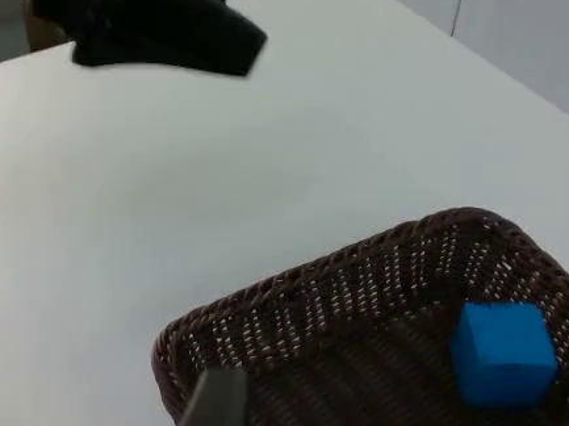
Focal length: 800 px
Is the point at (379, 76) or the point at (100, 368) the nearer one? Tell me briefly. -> Looks like the point at (100, 368).
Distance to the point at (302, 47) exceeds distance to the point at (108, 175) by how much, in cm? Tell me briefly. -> Looks like 17.3 cm.
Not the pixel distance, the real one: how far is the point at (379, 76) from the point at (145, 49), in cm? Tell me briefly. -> roughly 58.7 cm
